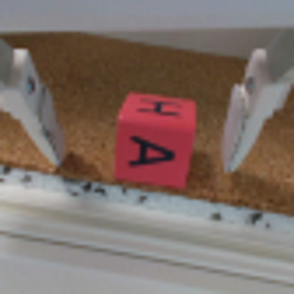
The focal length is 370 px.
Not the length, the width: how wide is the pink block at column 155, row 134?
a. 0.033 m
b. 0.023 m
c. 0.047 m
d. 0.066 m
a
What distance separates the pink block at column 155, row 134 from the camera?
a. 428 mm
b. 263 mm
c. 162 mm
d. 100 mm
c
